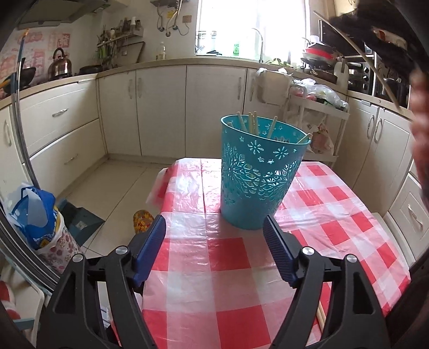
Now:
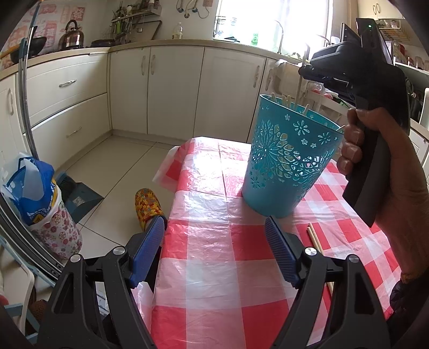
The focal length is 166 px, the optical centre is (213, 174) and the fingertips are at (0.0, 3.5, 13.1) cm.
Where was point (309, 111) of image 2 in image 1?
[277, 123]
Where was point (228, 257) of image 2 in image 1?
[204, 268]
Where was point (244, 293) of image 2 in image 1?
[219, 299]
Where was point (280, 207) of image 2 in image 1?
[254, 220]
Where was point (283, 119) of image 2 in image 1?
[238, 141]
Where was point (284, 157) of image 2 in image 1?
[245, 176]
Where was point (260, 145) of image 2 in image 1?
[225, 166]
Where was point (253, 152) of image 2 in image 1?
[222, 172]
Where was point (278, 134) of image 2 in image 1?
[237, 155]
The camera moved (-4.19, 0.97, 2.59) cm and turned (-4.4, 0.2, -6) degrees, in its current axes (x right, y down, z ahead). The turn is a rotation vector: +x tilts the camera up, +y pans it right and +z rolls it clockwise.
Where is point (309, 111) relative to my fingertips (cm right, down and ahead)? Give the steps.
Same point in image 1: (277, 123)
Lens distortion: too large to triangulate
Estimated depth ≈ 23.6 cm
Right of the camera ≈ 16.5 cm
Down from the camera ≈ -10.9 cm
From the fingertips = (right, down, depth) − fingertips = (16.5, -10.9, 23.6) − (0.0, 3.5, 13.1) = (16.5, -14.4, 10.5) cm
If I closed now, would that point be between the fingertips? no
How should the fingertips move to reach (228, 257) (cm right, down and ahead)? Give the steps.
Same point in image 1: (204, 268)
Lens distortion: too large to triangulate
Estimated depth ≈ 17.8 cm
Right of the camera ≈ 1.8 cm
Down from the camera ≈ 9.8 cm
From the fingertips = (right, down, depth) − fingertips = (1.8, 9.8, 17.8) − (0.0, 3.5, 13.1) = (1.8, 6.3, 4.7) cm
If I closed now, would that point be between the fingertips? no
